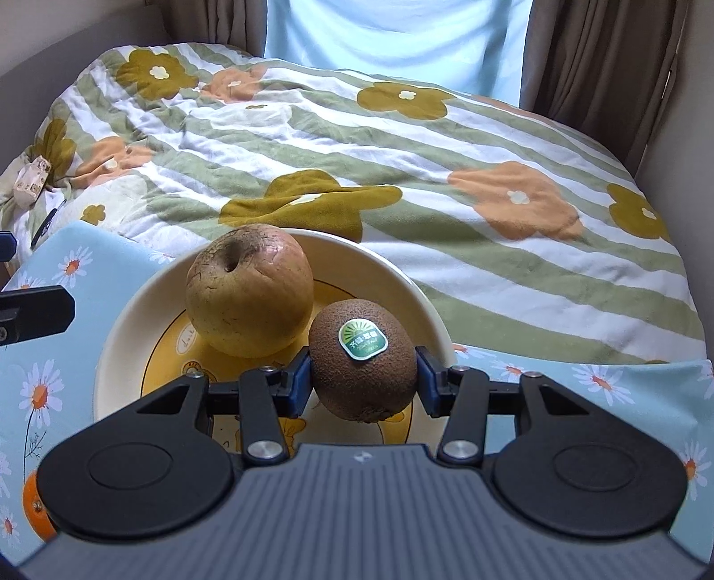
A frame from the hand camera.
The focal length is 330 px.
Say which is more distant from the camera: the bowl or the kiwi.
The bowl is the farther one.
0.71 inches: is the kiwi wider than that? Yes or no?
yes
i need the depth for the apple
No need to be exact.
Close to 6 inches.
